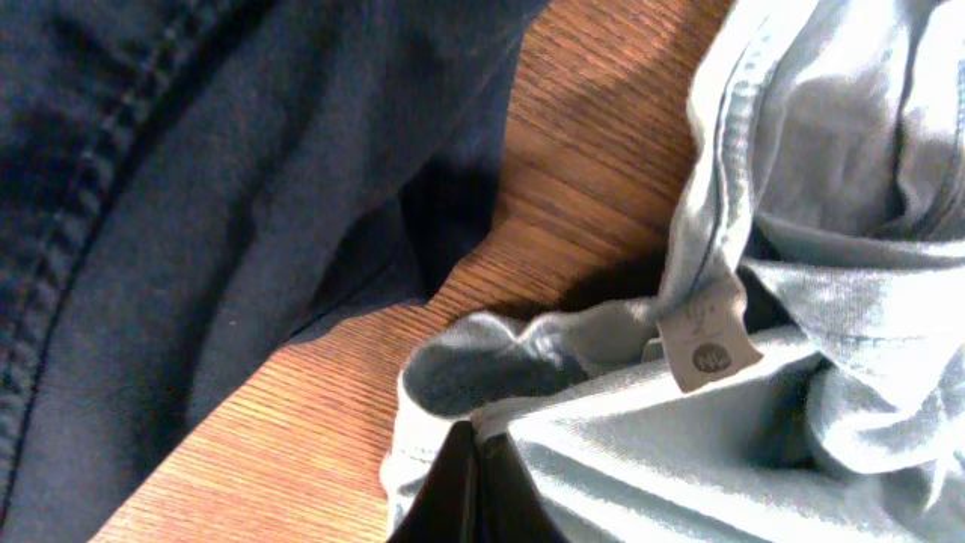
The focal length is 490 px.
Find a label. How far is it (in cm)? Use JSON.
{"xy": [709, 340], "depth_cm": 11.5}
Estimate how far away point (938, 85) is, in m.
0.11
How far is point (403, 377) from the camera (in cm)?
12.4
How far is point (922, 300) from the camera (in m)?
0.11
